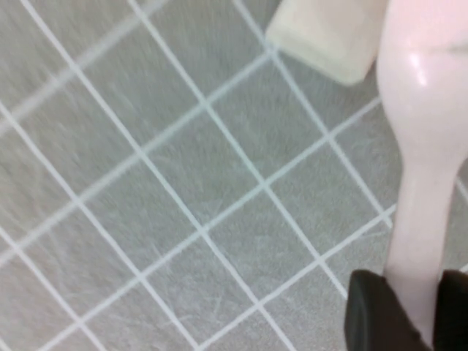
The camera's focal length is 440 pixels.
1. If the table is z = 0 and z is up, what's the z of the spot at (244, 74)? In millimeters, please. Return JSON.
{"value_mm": 0}
